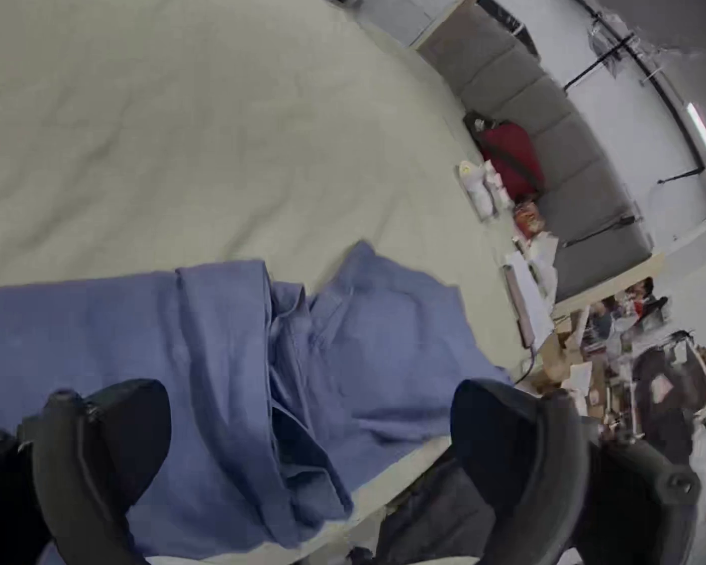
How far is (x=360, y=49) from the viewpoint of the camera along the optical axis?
51.7 cm

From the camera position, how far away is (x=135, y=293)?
131mm

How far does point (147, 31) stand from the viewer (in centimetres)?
17.5

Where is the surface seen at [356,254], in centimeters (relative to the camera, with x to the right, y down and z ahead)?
(0.3, -2.5, 25.7)

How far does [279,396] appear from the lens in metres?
0.166

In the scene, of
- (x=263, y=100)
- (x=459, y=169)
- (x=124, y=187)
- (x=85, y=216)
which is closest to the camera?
(x=85, y=216)

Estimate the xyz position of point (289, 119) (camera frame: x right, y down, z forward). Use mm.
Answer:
(-65, -173, 266)

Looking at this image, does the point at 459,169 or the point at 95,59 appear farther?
the point at 459,169

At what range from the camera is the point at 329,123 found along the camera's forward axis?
31.0cm

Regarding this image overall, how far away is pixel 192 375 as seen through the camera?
137 mm

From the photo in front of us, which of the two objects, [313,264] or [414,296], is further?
[414,296]

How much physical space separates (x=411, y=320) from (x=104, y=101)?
1.101 feet

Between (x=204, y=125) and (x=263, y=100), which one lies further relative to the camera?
(x=263, y=100)

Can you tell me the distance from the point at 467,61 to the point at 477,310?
0.969 metres

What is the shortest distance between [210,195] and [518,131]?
2.860 feet

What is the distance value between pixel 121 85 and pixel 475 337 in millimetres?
484

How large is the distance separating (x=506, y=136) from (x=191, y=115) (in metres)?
0.831

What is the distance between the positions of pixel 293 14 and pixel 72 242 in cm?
60.7

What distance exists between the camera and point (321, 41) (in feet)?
1.342

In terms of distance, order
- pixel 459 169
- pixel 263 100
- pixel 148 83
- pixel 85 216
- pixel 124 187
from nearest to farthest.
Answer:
pixel 85 216, pixel 124 187, pixel 148 83, pixel 263 100, pixel 459 169

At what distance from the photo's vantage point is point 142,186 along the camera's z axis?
149mm

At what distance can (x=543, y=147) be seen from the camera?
0.698 m

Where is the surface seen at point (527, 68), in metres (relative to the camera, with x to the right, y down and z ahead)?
(0.615, -0.667, 0.656)
